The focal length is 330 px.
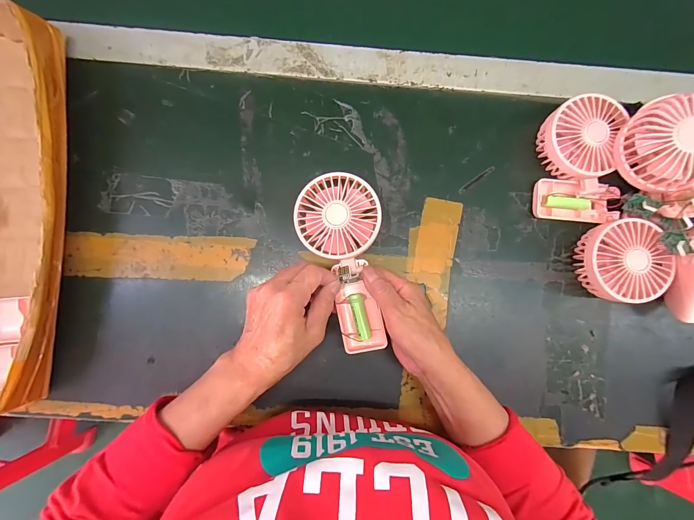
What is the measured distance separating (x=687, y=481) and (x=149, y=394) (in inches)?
53.76

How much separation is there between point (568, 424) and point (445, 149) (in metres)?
0.34

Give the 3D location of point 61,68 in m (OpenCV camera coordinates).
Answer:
(-0.298, -0.201, 0.342)

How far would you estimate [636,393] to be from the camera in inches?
14.83

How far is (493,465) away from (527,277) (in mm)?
202

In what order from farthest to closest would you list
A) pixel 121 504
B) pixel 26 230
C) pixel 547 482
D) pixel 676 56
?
pixel 676 56, pixel 26 230, pixel 547 482, pixel 121 504

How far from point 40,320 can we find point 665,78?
705mm

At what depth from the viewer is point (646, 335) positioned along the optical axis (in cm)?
37.9

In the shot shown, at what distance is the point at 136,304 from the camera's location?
0.36m

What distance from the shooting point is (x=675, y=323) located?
37.5cm

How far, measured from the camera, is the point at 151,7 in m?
0.79

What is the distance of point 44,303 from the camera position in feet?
1.05

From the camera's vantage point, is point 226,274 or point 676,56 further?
point 676,56

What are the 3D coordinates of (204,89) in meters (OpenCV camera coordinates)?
(-0.162, -0.195, 0.372)

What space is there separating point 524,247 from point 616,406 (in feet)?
0.68

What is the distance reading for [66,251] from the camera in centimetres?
35.5

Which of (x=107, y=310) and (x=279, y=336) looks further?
(x=107, y=310)

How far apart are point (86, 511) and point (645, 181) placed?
1.845ft

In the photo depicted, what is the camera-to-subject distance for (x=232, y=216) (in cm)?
36.9

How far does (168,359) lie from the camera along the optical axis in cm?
35.9

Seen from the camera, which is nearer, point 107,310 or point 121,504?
point 121,504

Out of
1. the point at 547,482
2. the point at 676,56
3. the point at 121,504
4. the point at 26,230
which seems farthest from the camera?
the point at 676,56

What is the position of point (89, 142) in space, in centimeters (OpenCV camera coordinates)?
(-29.1, -13.2, 36.8)
